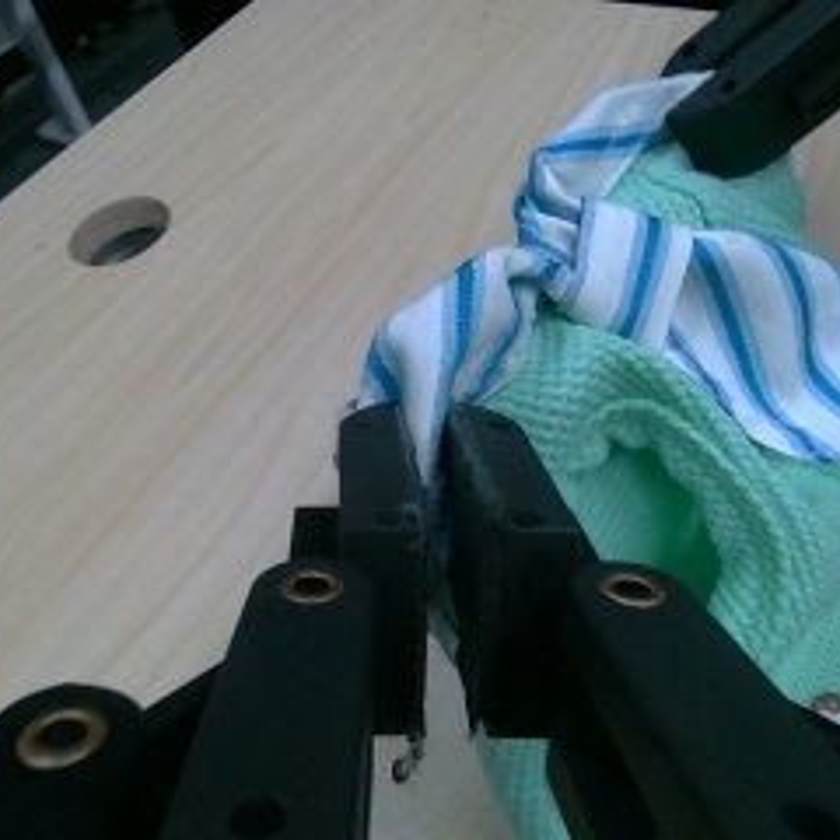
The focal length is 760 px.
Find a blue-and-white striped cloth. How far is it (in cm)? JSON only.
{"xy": [838, 358], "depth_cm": 13.0}
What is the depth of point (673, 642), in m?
0.061
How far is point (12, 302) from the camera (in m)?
0.337
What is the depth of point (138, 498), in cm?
25.7
